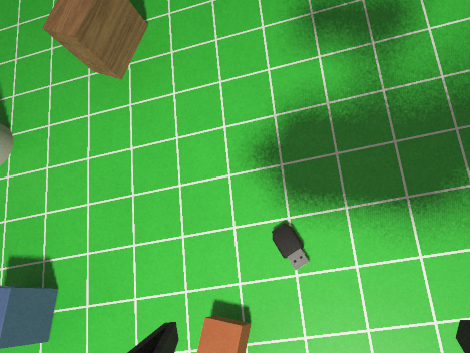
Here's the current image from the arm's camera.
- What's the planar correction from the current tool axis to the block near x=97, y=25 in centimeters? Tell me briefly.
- Approximately 16 centimetres left and 10 centimetres up.
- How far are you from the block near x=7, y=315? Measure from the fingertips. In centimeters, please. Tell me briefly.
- I estimate 27 centimetres.
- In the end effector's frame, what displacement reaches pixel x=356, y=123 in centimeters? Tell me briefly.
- Move 5 centimetres right, 3 centimetres up and 20 centimetres forward.
